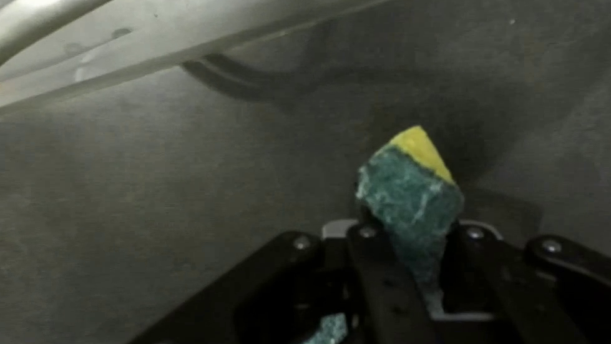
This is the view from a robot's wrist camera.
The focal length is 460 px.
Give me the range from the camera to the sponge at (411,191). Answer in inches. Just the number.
5.4
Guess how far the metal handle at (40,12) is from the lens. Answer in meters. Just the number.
0.246
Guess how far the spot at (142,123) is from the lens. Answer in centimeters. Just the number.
17.6
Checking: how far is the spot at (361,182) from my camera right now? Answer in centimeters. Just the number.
14.5
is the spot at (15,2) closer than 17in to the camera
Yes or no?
Yes.
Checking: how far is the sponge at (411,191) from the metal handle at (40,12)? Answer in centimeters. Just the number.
22.4
